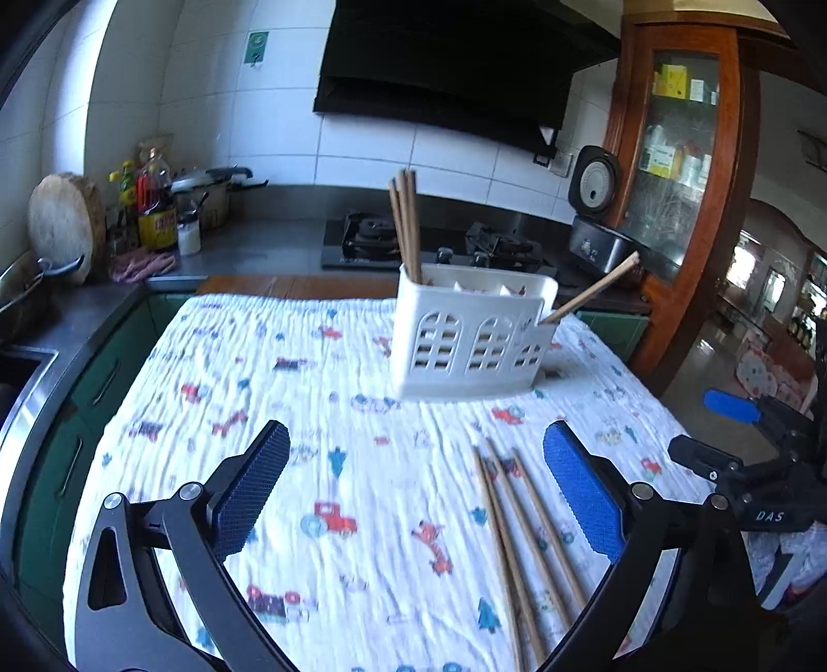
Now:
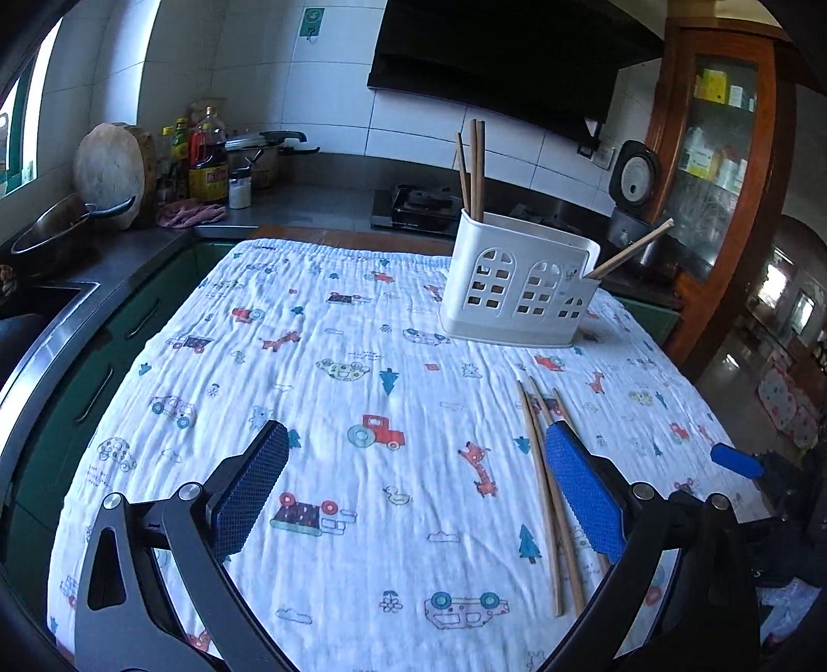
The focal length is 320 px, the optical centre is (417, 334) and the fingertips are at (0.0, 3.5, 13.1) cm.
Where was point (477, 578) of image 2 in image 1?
[438, 651]
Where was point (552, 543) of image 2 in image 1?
[512, 612]
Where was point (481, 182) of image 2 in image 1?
[414, 242]
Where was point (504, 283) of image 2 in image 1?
[451, 343]
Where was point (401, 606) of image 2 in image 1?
out of view
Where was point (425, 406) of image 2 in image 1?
[376, 487]
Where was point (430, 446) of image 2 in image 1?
[382, 530]
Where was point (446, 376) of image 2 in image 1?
[396, 450]
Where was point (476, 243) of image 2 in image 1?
[417, 307]
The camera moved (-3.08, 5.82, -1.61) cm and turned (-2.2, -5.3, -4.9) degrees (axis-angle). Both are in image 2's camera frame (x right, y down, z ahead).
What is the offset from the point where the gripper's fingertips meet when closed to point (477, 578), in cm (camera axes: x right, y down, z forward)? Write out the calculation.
In image 1: (438, 651)
Lens distortion: too large to triangulate
Depth ≈ 16.3 cm
Right of the camera ≈ 4.0 cm
Down from the camera ≈ 16.1 cm
Offset = (right, down, depth) − fingertips = (4.0, 16.1, 16.3) − (0.0, 3.5, 13.1) = (4.0, 12.6, 3.2) cm
Between the fingers? no
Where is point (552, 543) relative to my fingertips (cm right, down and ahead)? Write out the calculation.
In image 1: (512, 612)
Lens distortion: too large to triangulate
Depth ≈ 18.3 cm
Right of the camera ≈ 10.0 cm
Down from the camera ≈ 15.5 cm
Offset = (right, down, depth) − fingertips = (10.0, 15.5, 18.3) − (0.0, 3.5, 13.1) = (10.0, 12.0, 5.2) cm
Between the fingers? no
